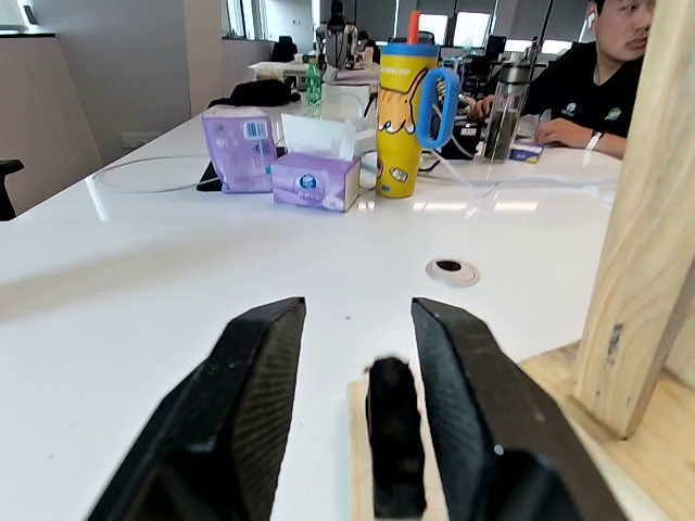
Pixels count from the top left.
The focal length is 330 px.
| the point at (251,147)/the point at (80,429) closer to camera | the point at (80,429) |
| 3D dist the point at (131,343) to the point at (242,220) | 24.1cm |
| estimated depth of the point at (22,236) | 40.2cm |
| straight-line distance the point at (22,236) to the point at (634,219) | 59.2cm |
